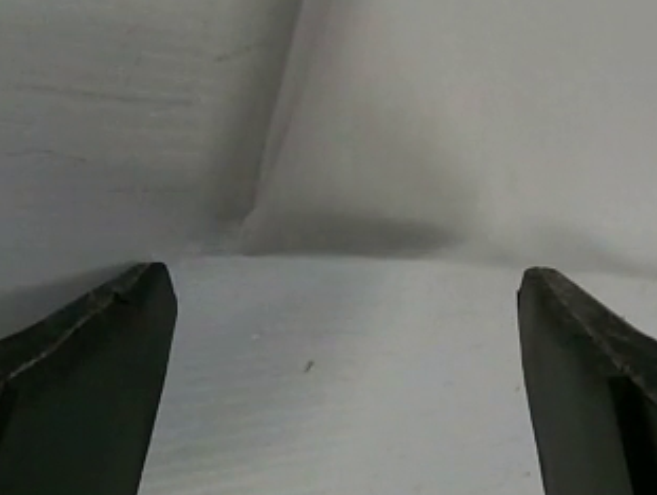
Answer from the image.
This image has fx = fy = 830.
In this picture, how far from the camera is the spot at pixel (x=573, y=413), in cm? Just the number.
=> 10.9
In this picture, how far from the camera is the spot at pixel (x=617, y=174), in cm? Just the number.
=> 20.4
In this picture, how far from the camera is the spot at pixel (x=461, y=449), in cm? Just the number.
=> 22.1
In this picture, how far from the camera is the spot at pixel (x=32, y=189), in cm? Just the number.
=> 13.5
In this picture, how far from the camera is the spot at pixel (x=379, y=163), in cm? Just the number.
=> 16.6
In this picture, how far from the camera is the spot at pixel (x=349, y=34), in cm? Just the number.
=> 15.0
